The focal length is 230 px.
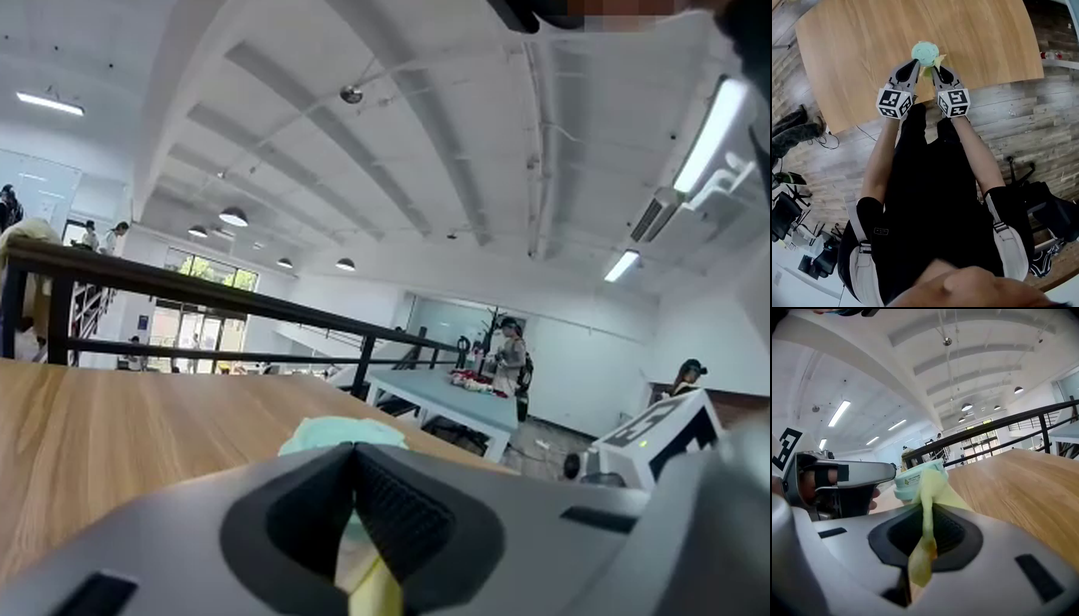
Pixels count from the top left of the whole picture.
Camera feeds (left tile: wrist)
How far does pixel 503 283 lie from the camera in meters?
5.271

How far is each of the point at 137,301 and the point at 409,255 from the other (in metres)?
7.611

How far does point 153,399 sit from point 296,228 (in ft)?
22.739

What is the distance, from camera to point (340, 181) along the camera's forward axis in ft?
15.029

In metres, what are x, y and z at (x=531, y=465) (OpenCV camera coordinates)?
(2.189, 2.189, 2.727)

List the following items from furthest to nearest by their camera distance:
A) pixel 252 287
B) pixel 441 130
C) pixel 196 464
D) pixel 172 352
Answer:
pixel 252 287
pixel 441 130
pixel 172 352
pixel 196 464

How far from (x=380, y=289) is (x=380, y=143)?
3548mm

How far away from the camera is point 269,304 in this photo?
31.12 inches

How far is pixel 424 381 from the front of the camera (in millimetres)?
1500

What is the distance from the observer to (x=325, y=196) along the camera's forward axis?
4.935 metres

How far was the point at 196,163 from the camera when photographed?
11.628 ft

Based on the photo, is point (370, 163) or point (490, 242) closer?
point (370, 163)

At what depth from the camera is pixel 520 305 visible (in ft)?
16.569

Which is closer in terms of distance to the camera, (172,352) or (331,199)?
(172,352)

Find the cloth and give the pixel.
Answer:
[374, 604]

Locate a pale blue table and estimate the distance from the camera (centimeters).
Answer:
(447, 402), 110.5 centimeters

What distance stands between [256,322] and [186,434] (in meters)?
6.877

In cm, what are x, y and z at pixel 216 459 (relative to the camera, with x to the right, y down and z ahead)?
(-24.9, 23.0, 25.0)

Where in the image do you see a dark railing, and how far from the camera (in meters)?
[163,282], 0.469 meters

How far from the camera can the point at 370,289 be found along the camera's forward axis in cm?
624.0
